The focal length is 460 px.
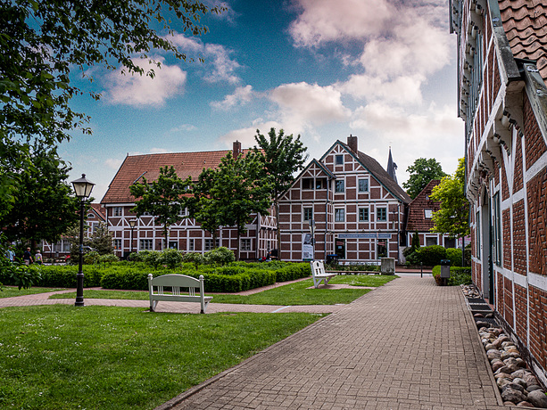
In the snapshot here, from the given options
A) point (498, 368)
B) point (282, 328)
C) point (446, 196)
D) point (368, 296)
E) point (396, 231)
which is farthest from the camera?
point (396, 231)

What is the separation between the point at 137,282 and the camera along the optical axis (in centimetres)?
1763

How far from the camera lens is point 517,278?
715cm

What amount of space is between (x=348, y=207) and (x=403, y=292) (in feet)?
86.1

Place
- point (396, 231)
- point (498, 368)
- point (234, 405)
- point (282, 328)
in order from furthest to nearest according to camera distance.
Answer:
point (396, 231)
point (282, 328)
point (498, 368)
point (234, 405)

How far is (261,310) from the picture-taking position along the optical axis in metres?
12.2

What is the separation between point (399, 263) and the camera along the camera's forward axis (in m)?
41.3

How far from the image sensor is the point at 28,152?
5111mm

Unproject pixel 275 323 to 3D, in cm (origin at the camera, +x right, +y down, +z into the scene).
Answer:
(4, 249, 975)

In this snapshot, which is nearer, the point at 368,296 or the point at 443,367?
the point at 443,367

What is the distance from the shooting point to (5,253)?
601cm

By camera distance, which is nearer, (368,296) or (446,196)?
(368,296)

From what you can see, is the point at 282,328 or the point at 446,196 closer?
the point at 282,328

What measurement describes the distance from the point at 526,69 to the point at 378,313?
7.91 meters

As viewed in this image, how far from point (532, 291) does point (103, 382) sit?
5.43 metres

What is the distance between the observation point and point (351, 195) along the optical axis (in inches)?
1707

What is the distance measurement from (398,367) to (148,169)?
5059cm

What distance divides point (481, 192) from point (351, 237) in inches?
1122

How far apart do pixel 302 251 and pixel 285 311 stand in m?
31.6

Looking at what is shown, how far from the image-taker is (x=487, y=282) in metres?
13.7

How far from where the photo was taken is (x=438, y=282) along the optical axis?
20455mm

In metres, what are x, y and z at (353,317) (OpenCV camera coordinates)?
(1.90, 2.68, 10.97)

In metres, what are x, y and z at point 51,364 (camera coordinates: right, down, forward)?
(-2.97, 2.14, 6.23)
